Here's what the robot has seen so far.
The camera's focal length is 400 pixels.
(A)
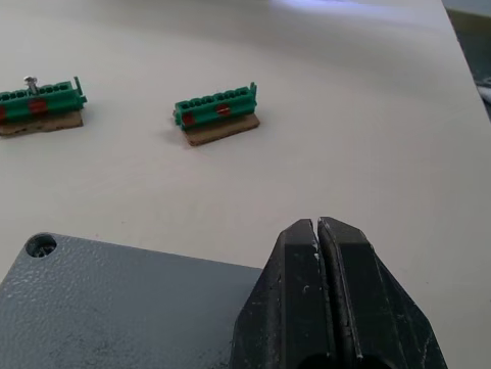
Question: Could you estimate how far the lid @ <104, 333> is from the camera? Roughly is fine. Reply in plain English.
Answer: It's about 9 centimetres away.

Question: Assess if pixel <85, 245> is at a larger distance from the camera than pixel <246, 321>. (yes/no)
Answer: yes

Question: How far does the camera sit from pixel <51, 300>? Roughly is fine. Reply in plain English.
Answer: Depth: 9 centimetres.

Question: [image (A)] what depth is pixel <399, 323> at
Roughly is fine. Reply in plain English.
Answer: Somewhere near 6 centimetres.

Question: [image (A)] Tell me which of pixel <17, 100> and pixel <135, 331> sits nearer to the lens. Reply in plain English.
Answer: Pixel <135, 331> is nearer.

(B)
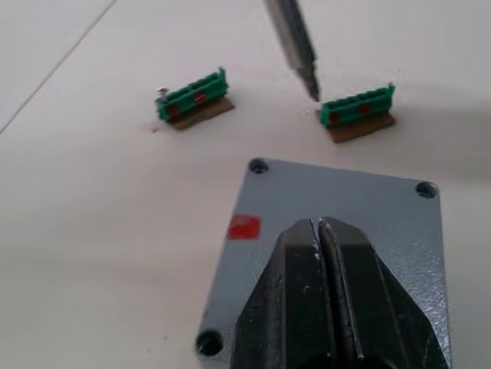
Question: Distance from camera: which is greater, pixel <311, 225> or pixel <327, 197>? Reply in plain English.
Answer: The more distant is pixel <327, 197>.

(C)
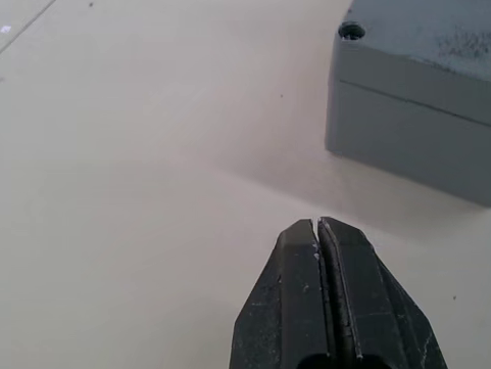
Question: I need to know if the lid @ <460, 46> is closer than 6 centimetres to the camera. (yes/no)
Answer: no

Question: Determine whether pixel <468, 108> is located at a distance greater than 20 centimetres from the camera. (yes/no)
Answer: no

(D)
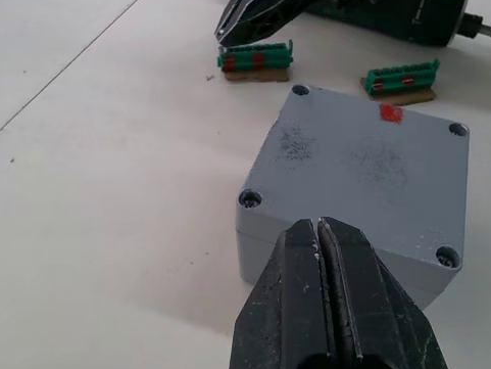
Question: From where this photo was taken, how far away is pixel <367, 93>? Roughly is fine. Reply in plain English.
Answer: Roughly 23 centimetres.

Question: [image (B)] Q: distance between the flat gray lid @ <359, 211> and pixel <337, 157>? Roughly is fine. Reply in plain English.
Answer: Straight line: 9 centimetres.

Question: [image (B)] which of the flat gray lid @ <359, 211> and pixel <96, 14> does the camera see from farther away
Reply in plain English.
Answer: It's pixel <96, 14>.

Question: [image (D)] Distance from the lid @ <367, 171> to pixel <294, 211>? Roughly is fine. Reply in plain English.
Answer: Approximately 3 centimetres.

